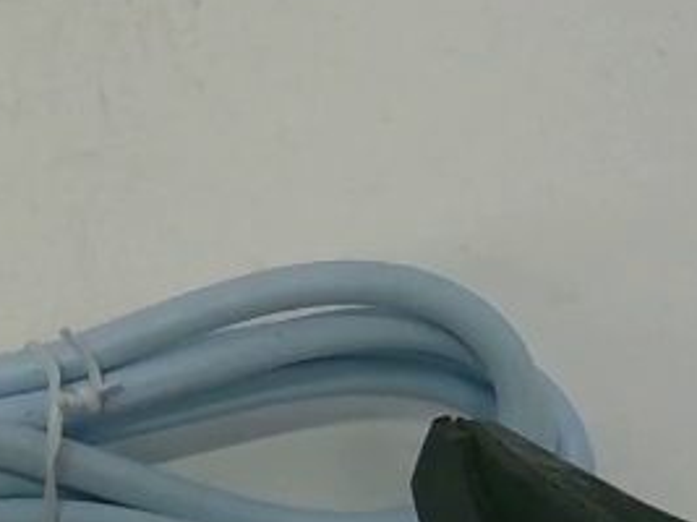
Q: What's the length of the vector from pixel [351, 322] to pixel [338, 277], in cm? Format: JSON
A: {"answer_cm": 1.0}
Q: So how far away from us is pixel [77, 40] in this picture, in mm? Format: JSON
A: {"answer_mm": 244}
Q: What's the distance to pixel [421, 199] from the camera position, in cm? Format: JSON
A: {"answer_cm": 24.2}
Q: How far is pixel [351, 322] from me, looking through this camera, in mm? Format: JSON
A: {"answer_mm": 194}
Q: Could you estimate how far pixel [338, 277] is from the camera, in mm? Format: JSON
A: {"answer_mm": 200}
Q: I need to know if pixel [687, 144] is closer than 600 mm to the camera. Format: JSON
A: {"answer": true}
